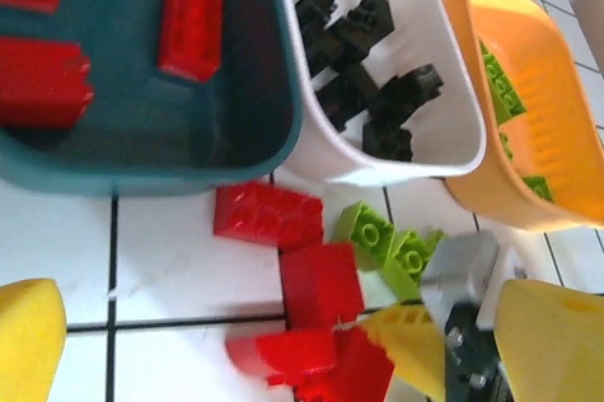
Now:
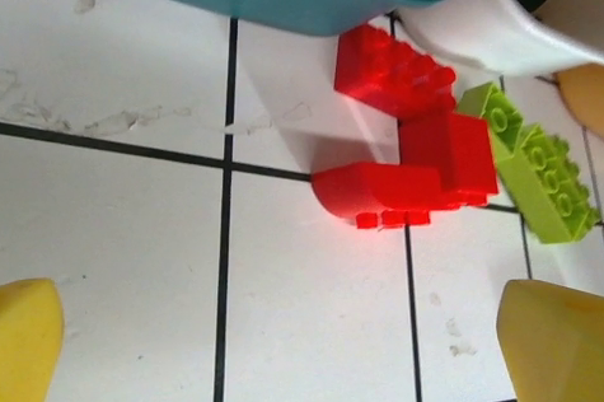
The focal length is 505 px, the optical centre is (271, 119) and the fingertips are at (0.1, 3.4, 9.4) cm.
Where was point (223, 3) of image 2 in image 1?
[102, 190]
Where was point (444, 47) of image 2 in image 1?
[315, 177]
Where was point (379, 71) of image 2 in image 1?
[247, 220]
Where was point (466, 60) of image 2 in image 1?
[339, 182]
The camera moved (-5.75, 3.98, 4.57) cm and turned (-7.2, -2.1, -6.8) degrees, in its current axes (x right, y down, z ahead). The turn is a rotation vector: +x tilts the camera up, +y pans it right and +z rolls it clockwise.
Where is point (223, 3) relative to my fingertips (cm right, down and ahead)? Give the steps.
In image 1: (102, 190)
Lens distortion: small
Without the rotation = (102, 190) rotated by (7.2, 2.1, 6.8) degrees = (120, 107)
Parallax in y = 107 − 3 = 104 px
Pixels from centre = 107 − 119 = -12 px
Depth = (focal length × move down − pixels from centre × move ahead) / parallax = (505 × 3.98 − (-12) × 4.57) / 104 = (2009.9 − (-54.84)) / 104 = 2064.74 / 104 = 19.9 cm
Right of the camera = (x − centre x) × depth / focal length = (223 − 271) × 19.9 / 505 = -1.9 cm
Down from the camera = (y − centre y) × depth / focal length = (3 − 119) × 19.9 / 505 = -4.6 cm
From the fingertips = (right, down, depth) − fingertips = (-1.9, -4.6, 19.9) − (0.1, 3.4, 9.4) = (-2.0, -8.0, 10.5) cm
Would the fingertips close on that exact spot? no
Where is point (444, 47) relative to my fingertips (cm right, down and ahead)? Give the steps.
In image 1: (315, 177)
Lens distortion: small
Without the rotation = (315, 177) rotated by (7.2, 2.1, 6.8) degrees = (330, 119)
Parallax in x = 330 − 444 = -114 px
Pixels from centre = 330 − 271 = 59 px
Depth = (focal length × move right − pixels from centre × move ahead) / parallax = (505 × (-5.75) − 59 × 4.57) / (-114) = (-2903.75 − 269.63) / (-114) = -3173.38 / (-114) = 27.8 cm
Right of the camera = (x − centre x) × depth / focal length = (444 − 271) × 27.8 / 505 = 9.5 cm
Down from the camera = (y − centre y) × depth / focal length = (47 − 119) × 27.8 / 505 = -4.0 cm
From the fingertips = (right, down, depth) − fingertips = (9.5, -4.0, 27.8) − (0.1, 3.4, 9.4) = (9.4, -7.4, 18.4) cm
Would the fingertips close on that exact spot? no
